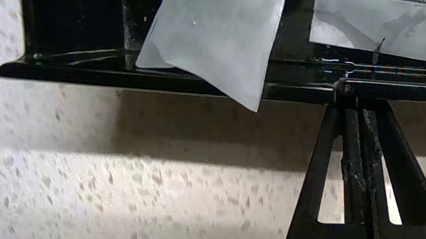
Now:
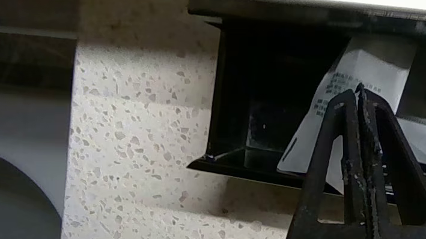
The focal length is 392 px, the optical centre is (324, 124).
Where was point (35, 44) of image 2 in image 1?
out of view
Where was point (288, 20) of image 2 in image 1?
out of view
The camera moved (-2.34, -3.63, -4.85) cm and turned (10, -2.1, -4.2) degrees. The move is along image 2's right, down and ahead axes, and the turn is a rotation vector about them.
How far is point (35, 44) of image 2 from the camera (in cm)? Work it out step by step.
Same point in image 1: out of view, so can't triangulate
Estimated depth ≈ 49.8 cm
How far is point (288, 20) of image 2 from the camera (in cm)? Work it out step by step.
Same point in image 1: out of view, so can't triangulate
Estimated depth ≈ 13.5 cm
